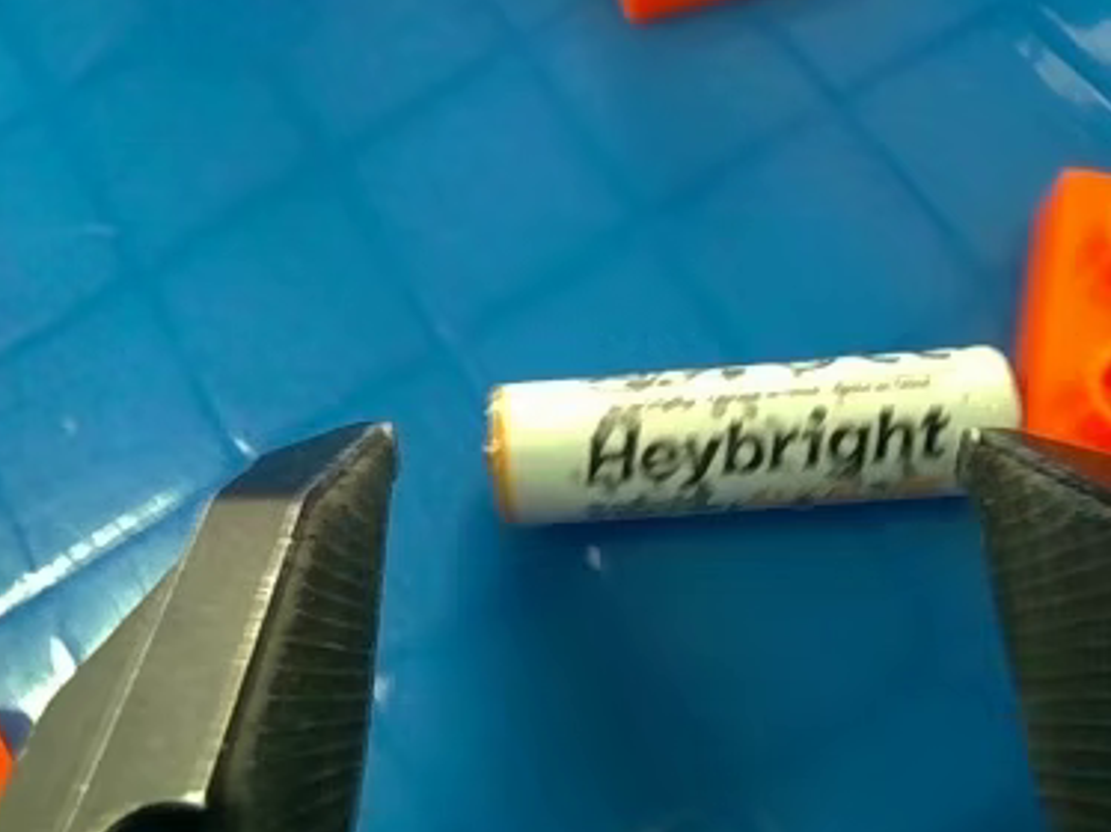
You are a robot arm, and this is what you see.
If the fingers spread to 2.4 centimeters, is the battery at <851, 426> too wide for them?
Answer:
nope
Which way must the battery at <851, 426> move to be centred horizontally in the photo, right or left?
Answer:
left
